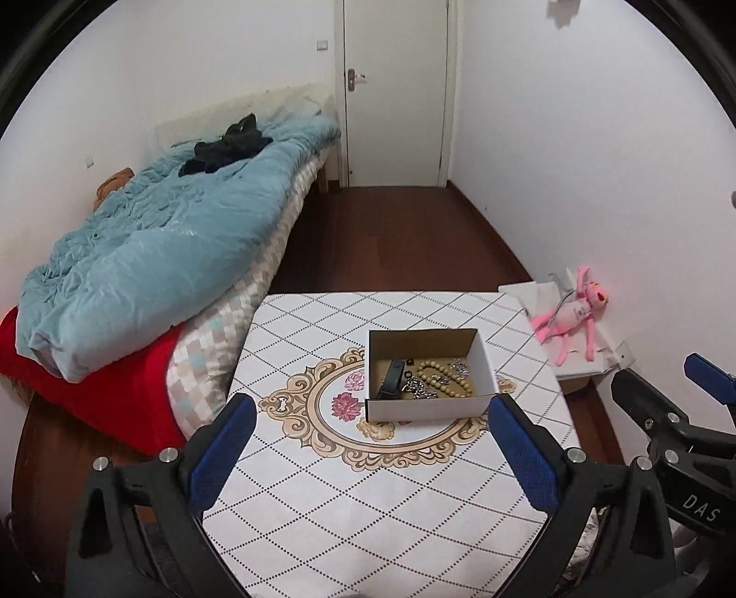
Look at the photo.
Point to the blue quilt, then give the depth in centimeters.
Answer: (161, 253), 42.7 centimetres
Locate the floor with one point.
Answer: (391, 230)
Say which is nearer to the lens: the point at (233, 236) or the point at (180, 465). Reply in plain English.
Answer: Closer: the point at (180, 465)
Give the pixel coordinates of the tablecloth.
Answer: (368, 497)
